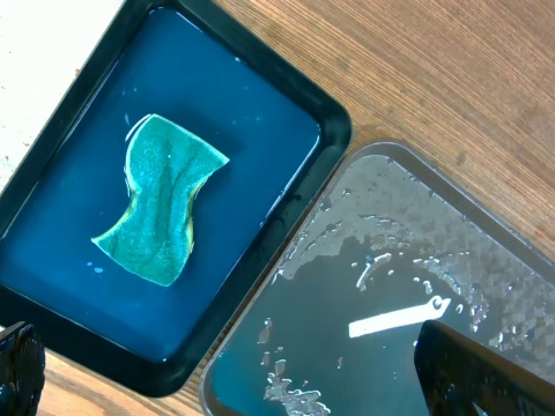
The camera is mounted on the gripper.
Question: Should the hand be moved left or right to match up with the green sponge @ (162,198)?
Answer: Left for the green sponge @ (162,198).

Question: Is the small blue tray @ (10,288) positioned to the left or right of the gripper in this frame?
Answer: That's left.

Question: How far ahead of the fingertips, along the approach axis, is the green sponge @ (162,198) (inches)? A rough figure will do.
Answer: The green sponge @ (162,198) is 7 inches ahead.

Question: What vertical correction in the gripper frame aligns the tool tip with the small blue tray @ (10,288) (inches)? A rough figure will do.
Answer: Shift 4 inches down.

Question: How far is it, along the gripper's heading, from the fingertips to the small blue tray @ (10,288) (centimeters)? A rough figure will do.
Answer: 16 centimeters forward.

